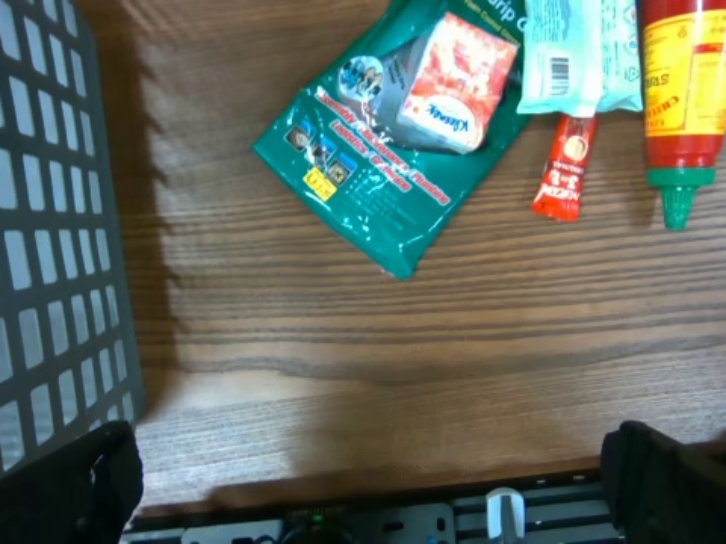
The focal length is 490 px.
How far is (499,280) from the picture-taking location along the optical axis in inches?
14.19

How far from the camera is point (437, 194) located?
0.339m

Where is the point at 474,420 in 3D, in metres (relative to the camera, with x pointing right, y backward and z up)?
(0.085, -0.372, -0.114)

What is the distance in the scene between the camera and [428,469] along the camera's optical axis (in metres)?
0.377

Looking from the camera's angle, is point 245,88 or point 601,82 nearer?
point 601,82

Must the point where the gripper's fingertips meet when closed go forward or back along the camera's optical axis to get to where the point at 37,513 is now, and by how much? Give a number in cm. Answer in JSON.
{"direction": "back", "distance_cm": 2.5}

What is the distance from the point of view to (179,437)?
1.244 feet

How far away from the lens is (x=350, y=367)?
370mm

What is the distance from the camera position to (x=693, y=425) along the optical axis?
0.368m

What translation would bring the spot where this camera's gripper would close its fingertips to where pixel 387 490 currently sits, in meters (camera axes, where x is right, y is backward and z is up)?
(0.018, -0.285, -0.136)

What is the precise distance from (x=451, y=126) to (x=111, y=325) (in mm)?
248

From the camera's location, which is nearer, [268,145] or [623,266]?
[268,145]

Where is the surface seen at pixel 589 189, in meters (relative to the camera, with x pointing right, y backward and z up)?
(0.165, -0.352, 0.060)

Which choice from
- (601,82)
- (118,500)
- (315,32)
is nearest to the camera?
(118,500)

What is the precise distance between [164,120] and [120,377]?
0.181 meters

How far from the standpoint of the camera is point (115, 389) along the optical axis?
12.14 inches

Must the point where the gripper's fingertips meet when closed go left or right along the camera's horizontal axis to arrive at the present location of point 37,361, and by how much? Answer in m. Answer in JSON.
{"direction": "left", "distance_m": 0.151}

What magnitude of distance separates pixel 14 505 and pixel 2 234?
189 millimetres

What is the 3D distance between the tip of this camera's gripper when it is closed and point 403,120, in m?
0.255

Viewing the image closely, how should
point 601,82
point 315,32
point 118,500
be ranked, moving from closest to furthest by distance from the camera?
point 118,500 → point 601,82 → point 315,32

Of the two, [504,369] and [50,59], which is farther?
[504,369]

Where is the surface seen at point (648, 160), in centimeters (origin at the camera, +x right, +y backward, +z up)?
(19.6, -33.0, 7.7)

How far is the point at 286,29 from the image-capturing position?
0.346 metres

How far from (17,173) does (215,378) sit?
198mm

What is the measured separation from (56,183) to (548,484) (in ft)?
1.254

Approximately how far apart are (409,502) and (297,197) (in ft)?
0.781

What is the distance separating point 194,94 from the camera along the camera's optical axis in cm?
35.3
